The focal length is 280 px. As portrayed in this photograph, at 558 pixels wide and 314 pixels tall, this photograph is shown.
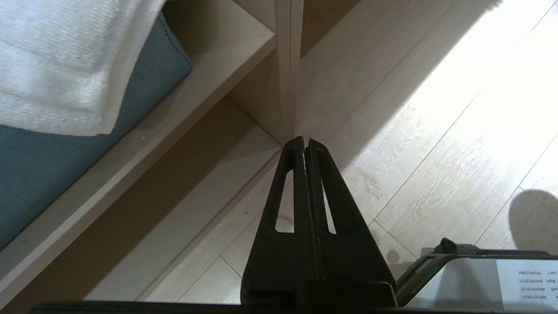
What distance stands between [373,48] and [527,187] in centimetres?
49.0

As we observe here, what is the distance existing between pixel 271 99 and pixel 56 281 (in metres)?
0.565

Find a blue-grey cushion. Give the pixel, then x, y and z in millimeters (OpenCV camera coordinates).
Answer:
(52, 148), at (-150, -7, 184)

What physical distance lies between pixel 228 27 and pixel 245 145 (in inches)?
13.82

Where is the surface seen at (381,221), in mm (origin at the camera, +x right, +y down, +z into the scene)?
(228, 139, 631)

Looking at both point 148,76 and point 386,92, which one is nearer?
point 148,76

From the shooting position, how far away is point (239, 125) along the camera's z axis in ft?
1.987

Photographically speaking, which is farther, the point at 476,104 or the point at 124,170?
the point at 476,104

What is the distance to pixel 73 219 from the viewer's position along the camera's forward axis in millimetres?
224

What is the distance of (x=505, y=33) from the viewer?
73.3cm

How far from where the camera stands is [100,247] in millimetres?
564

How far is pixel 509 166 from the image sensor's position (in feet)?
2.152

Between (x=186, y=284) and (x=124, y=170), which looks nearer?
(x=124, y=170)

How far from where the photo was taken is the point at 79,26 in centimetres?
15.1

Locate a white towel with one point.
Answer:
(65, 61)

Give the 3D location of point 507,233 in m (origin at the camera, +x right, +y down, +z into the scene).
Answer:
(0.506, 0.166, 0.621)

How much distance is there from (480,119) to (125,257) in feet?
2.825

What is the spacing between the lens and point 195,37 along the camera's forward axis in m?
0.256

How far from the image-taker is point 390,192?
0.647 meters
